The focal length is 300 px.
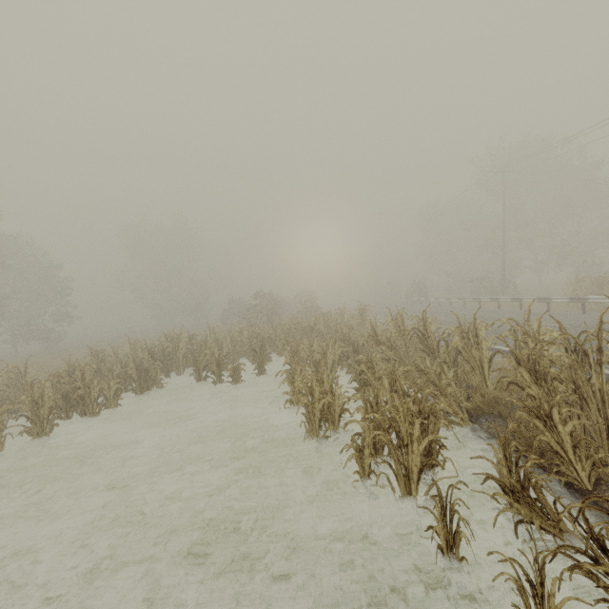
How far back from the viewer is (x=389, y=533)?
14.1ft

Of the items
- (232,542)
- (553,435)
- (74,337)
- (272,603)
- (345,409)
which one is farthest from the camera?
(74,337)

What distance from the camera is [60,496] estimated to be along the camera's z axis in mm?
6270

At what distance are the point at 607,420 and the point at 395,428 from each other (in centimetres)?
268

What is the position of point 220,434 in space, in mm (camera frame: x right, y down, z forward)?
(-2301, 3549, 8320)

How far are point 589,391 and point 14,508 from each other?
33.2 feet

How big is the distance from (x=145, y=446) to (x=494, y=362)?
1017cm

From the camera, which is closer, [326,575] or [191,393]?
[326,575]

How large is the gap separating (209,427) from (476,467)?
682 cm

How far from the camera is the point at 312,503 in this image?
5094mm

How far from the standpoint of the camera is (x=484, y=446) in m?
5.39

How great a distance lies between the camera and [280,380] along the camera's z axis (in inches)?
500

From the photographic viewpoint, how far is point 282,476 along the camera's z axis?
5996mm

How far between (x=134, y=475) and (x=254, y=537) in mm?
3745

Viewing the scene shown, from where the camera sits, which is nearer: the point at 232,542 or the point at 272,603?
the point at 272,603

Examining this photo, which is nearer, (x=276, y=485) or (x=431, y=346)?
(x=276, y=485)

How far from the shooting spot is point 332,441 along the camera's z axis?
6102mm

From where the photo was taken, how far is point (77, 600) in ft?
12.6

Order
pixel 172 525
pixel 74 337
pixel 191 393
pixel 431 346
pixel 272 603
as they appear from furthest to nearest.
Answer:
pixel 74 337
pixel 191 393
pixel 431 346
pixel 172 525
pixel 272 603

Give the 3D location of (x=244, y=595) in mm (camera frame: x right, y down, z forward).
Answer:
(-724, 3483, 3648)

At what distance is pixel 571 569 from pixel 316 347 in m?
7.90

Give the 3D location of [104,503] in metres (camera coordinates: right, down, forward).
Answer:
(-3.83, 3.81, 5.82)

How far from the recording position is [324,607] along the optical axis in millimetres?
3389
